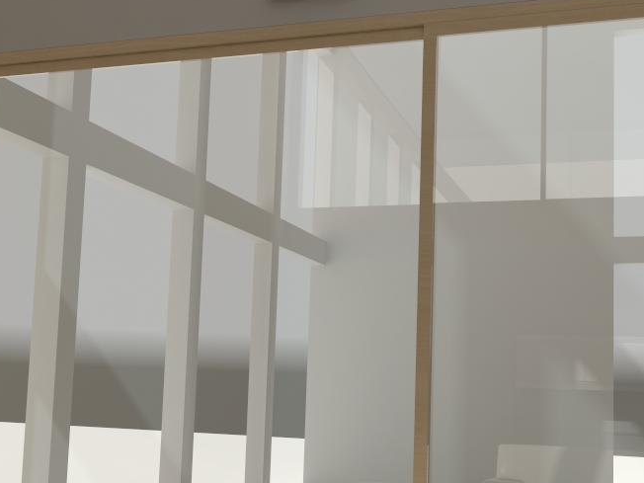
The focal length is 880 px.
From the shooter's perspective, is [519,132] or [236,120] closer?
[519,132]

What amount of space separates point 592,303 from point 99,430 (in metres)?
2.00

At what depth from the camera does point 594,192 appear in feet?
10.0

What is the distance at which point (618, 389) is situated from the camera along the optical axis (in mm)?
2925

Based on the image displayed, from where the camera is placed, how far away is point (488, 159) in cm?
320

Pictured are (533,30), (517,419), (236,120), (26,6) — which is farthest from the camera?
(26,6)

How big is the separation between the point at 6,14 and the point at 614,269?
2837 millimetres

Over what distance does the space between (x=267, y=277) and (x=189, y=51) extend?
3.34 ft

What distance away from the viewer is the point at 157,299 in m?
3.56

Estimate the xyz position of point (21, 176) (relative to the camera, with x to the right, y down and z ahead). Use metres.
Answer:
(-1.31, -0.28, 3.87)

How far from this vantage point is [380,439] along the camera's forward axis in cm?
318

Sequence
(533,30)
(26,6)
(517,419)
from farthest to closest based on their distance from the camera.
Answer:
1. (26,6)
2. (533,30)
3. (517,419)

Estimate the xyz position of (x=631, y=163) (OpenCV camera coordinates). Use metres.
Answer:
(1.07, -0.27, 3.03)

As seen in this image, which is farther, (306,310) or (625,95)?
(306,310)

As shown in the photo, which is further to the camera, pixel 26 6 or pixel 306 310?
pixel 26 6

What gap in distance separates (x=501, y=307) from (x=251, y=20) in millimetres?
1537

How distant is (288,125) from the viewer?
350 centimetres

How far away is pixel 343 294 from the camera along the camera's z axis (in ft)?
10.9

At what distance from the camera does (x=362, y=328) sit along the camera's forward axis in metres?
3.27

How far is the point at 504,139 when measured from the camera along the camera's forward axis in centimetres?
319

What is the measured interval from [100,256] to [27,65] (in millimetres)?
956

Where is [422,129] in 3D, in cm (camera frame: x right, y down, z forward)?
(37, -41, 329)

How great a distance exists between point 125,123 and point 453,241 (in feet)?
4.93
